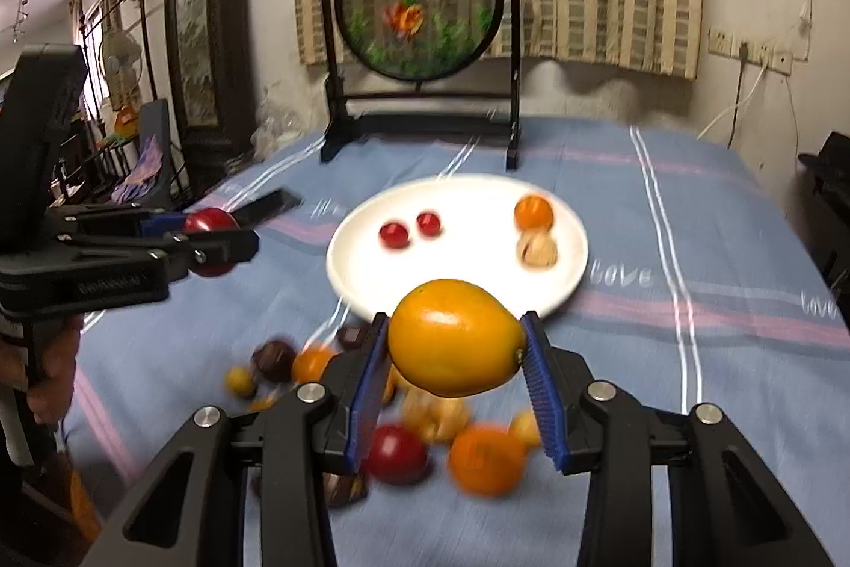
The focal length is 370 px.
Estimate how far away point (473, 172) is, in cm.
56.7
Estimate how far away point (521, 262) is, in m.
0.353
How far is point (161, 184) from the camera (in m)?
1.537
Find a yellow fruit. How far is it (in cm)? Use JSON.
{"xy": [455, 341], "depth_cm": 10.1}
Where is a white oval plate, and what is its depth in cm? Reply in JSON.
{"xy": [474, 249], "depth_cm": 38.9}
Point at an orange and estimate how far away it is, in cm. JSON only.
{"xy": [485, 461], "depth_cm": 17.4}
